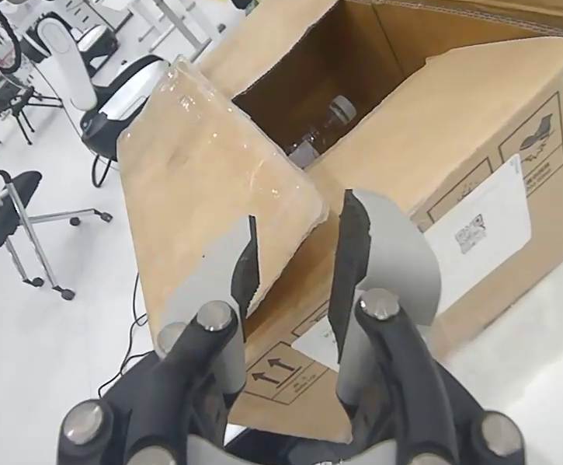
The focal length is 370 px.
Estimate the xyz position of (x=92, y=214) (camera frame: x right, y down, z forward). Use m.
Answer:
(-1.101, -0.099, 2.181)

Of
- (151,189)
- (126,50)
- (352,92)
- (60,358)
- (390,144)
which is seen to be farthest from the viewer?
(126,50)

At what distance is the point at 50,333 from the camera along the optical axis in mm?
1900

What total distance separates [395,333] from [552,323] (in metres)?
0.21

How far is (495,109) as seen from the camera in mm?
147

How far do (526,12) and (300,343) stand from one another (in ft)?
0.60

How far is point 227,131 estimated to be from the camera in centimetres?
22.5

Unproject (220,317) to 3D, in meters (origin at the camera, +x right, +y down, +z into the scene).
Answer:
(-0.014, 0.019, 0.084)

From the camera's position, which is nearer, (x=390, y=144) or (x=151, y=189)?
(x=390, y=144)

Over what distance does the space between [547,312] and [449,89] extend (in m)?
0.16

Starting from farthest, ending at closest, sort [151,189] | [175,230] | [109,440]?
[151,189] → [175,230] → [109,440]

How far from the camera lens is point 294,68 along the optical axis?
34.5 cm

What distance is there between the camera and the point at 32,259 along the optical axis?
2.42 meters

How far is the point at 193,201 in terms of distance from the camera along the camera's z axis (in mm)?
221

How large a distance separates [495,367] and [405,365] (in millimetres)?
208

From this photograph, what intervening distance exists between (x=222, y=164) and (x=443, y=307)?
14.9 cm

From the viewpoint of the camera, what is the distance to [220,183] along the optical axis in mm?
209

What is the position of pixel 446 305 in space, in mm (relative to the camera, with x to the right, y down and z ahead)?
(91, 42, 204)

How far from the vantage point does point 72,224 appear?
7.576 ft

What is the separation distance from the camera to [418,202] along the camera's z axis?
0.15m

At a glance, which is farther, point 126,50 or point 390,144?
point 126,50

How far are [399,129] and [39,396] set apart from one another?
80.96 inches

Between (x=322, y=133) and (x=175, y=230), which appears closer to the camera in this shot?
(x=175, y=230)
